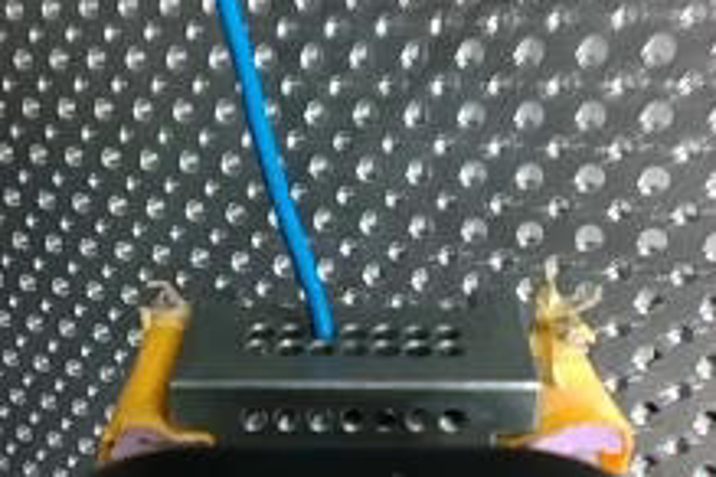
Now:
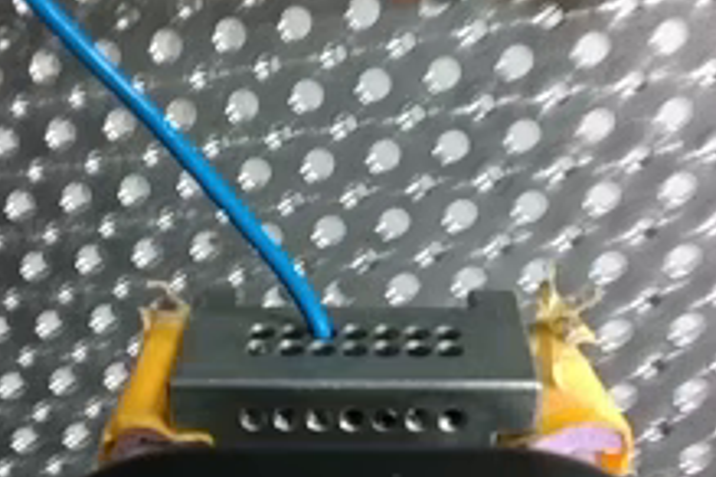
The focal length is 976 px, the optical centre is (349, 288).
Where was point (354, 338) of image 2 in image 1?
on the gripper
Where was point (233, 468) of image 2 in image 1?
on the gripper
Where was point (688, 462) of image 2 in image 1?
out of view
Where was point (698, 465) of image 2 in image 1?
out of view
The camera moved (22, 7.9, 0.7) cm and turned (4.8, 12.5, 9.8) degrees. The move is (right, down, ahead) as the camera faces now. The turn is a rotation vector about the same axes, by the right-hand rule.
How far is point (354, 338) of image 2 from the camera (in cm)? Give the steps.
Match in image 1: it moves with the camera, so can't triangulate
Depth by eye ≈ 12.5 cm
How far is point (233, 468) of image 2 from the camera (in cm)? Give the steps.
Match in image 1: it moves with the camera, so can't triangulate
Depth by eye ≈ 8.6 cm
